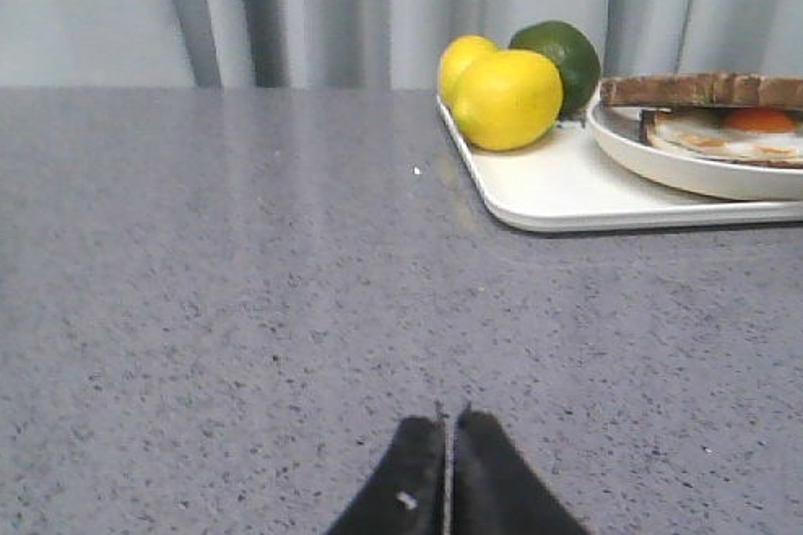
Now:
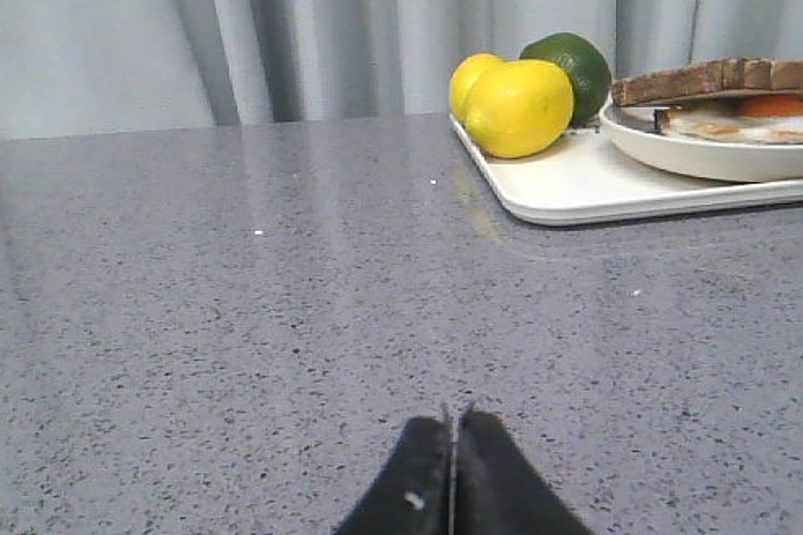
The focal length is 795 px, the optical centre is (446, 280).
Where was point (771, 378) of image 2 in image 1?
[739, 417]
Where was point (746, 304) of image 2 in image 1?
[720, 334]
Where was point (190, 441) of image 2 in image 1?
[169, 454]
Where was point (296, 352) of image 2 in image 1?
[275, 359]
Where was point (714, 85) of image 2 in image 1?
[703, 98]
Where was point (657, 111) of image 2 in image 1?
[644, 112]
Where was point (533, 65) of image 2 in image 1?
[524, 57]
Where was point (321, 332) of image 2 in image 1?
[300, 338]
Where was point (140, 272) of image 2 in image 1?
[118, 256]
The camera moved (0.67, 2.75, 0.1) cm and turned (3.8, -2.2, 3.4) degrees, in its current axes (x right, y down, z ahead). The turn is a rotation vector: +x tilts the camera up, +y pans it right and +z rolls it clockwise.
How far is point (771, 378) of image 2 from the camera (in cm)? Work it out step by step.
In image 1: (739, 417)
Lens distortion: small
With the camera's turn undone = (739, 417) rotated by (-3.8, 2.2, -3.4) degrees = (788, 455)
Shift in y = 455 − 378 = 77 px
Pixels from centre = 455 − 280 = 175 px
Depth = (focal length × move down − pixels from centre × move ahead) / shift = (795 × 2.75 − 175 × 0.1) / 77 = (2186.25 − 17.5) / 77 = 2168.75 / 77 = 28.2 cm
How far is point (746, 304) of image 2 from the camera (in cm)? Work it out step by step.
In image 1: (720, 334)
Lens distortion: small
With the camera's turn undone = (720, 334) rotated by (-3.8, 2.2, -3.4) degrees = (761, 371)
Shift in y = 371 − 304 = 67 px
Pixels from centre = 371 − 280 = 91 px
Depth = (focal length × move down − pixels from centre × move ahead) / shift = (795 × 2.75 − 91 × 0.1) / 67 = (2186.25 − 9.1) / 67 = 2177.15 / 67 = 32.5 cm
